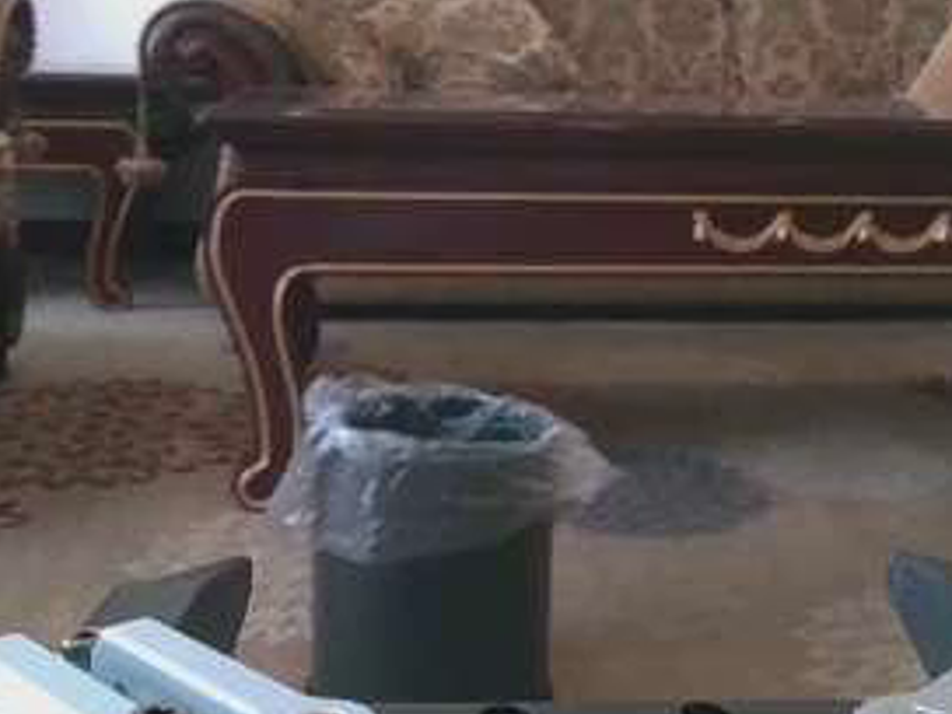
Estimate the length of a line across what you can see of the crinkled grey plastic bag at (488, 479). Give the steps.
Actual size: about 26.6 cm
Opposite edges: (291, 464), (601, 489)
Apparent size = sqrt((601 - 291)^2 + (489 - 464)^2) = 311 px
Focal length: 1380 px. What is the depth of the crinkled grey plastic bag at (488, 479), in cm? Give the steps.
Depth = focal length * actual size / apparent size = 1380 * 26.6 / 311 = 118.0 cm
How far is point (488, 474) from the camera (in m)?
1.11
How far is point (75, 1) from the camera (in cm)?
357.4
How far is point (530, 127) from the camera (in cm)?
166.3
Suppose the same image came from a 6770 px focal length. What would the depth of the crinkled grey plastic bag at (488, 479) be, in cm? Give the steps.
Depth = focal length * actual size / apparent size = 6770 * 26.6 / 311 = 579.0 cm
